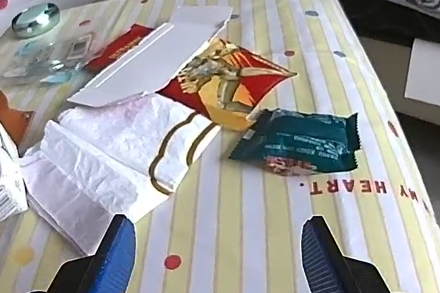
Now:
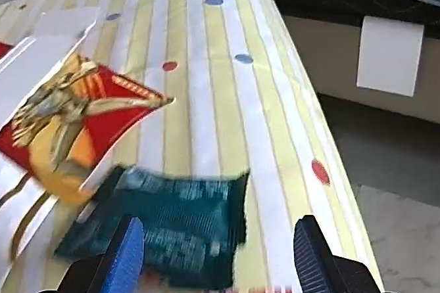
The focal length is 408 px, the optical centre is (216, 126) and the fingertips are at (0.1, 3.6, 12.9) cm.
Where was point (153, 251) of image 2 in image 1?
[308, 148]
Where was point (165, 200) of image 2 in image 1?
[310, 123]
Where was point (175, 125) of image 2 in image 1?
[300, 89]
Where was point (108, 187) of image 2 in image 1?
[262, 120]
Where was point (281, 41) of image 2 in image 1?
[359, 48]
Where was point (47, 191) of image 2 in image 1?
[213, 122]
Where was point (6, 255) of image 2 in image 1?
[183, 161]
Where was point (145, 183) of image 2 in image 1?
[294, 115]
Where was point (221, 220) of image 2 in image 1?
[345, 136]
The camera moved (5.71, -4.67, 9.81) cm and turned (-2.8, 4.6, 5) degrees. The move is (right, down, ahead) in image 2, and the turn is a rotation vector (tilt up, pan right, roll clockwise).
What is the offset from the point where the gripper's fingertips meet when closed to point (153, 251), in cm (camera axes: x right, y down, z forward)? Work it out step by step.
In image 1: (308, 148)
Lens distortion: small
Without the rotation = (308, 148) rotated by (2.8, -4.6, -5) degrees = (275, 121)
Disparity in y = 121 − 251 = -130 px
Pixels from centre = 121 − 126 = -5 px
Depth = (focal length × move down − pixels from centre × move ahead) / disparity = (408 × (-4.67) − (-5) × 9.81) / (-130) = (-1905.36 − (-49.05)) / (-130) = -1856.31 / (-130) = 14.3 cm
Right of the camera ≈ -2.3 cm
Down from the camera ≈ 4.6 cm
From the fingertips = (right, down, depth) − fingertips = (-2.3, 4.6, 14.3) − (0.1, 3.6, 12.9) = (-2.4, 1.0, 1.4) cm
Between the fingers? maybe
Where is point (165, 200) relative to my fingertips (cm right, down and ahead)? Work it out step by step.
In image 1: (310, 123)
Lens distortion: small
Without the rotation = (310, 123) rotated by (2.8, -4.6, -5) degrees = (275, 97)
Disparity in x = 275 − 165 = 110 px
Pixels from centre = 275 − 216 = 59 px
Depth = (focal length × move right − pixels from centre × move ahead) / disparity = (408 × 5.71 − 59 × 9.81) / 110 = (2329.68 − 578.79) / 110 = 1750.89 / 110 = 15.9 cm
Right of the camera = (x − centre x) × depth / focal length = (165 − 216) × 15.9 / 408 = -2.0 cm
Down from the camera = (y − centre y) × depth / focal length = (200 − 126) × 15.9 / 408 = 2.9 cm
From the fingertips = (right, down, depth) − fingertips = (-2.0, 2.9, 15.9) − (0.1, 3.6, 12.9) = (-2.1, -0.7, 3.0) cm
Between the fingers? no
